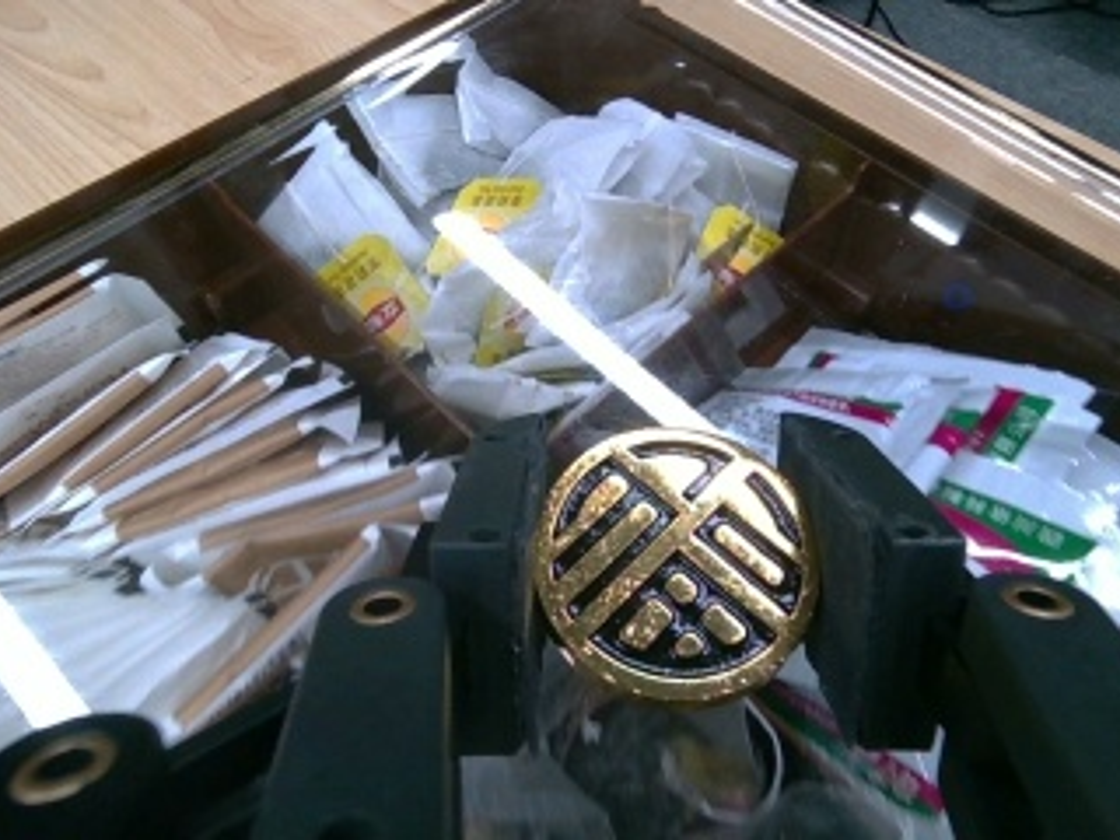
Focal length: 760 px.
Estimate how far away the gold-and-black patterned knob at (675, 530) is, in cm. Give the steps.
Actual span ≈ 3.1 cm
Edges: (675, 432), (675, 698)
Span in the image = 698 − 432 = 266 px
Depth = focal length × actual span ÷ span in the image = 760 × 3.1 ÷ 266 = 8.9 cm
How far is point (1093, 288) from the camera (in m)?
0.174
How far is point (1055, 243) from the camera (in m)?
0.175
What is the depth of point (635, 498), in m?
0.092
